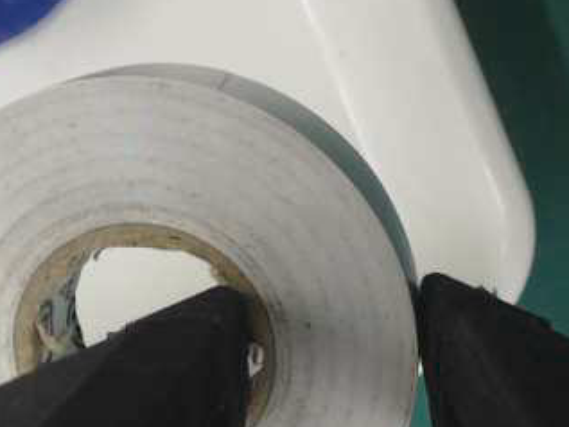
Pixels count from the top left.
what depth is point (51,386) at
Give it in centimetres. about 10.6 cm
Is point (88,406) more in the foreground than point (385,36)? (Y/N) Y
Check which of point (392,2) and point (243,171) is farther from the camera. point (392,2)
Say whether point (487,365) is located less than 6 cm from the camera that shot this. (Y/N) N
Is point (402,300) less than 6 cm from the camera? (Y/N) N
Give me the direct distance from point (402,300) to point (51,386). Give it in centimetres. about 5.6 cm
